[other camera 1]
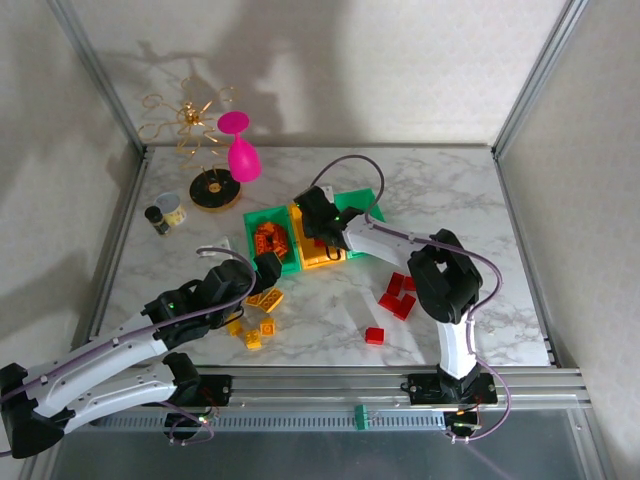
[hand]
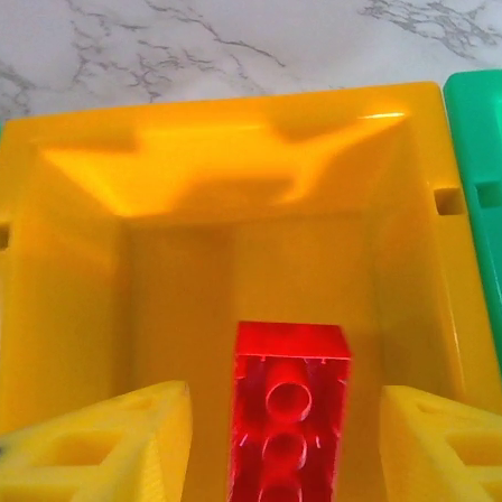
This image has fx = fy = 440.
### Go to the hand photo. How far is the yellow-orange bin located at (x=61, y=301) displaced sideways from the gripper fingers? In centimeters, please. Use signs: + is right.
-6.3

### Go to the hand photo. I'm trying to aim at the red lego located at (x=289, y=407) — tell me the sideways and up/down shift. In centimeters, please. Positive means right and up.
(0.1, -0.2)

